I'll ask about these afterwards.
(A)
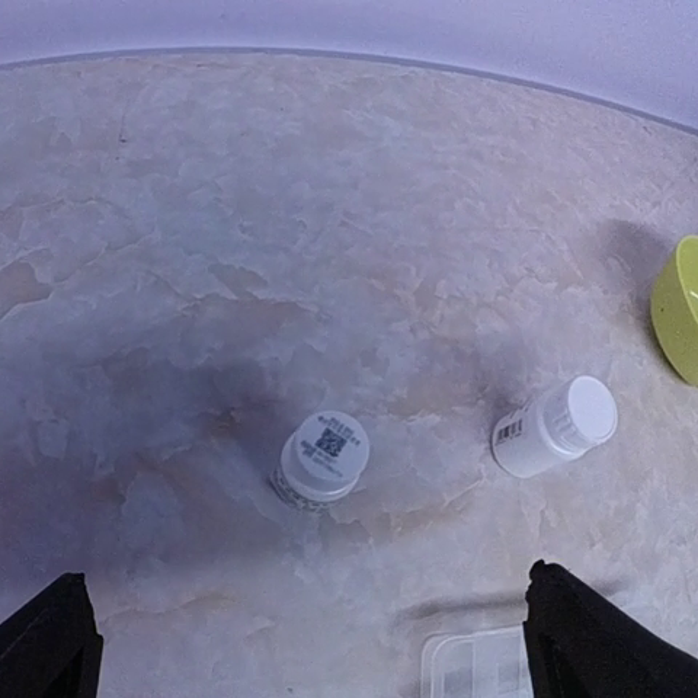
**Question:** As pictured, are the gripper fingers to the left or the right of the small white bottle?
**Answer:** left

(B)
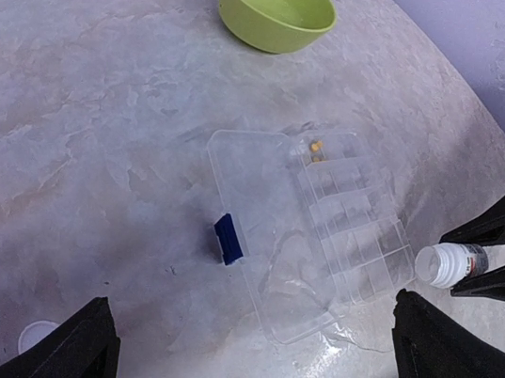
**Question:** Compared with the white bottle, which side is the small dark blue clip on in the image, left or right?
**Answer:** left

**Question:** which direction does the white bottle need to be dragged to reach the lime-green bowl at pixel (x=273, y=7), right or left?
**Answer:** left

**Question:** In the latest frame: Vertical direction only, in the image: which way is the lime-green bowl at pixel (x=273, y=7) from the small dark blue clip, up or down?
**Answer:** up

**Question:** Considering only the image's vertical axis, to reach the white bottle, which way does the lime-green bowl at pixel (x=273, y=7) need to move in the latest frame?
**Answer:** down

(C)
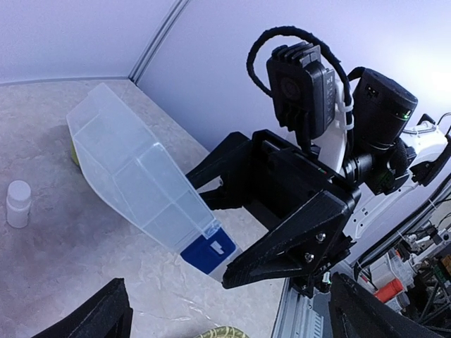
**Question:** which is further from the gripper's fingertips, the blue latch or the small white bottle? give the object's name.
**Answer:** small white bottle

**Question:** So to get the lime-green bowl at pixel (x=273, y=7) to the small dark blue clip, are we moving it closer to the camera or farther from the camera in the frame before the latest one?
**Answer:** closer

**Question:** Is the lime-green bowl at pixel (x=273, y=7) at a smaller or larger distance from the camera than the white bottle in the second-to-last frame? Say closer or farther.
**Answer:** farther

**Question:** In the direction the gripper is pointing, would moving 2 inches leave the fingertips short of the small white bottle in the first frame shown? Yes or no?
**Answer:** Yes

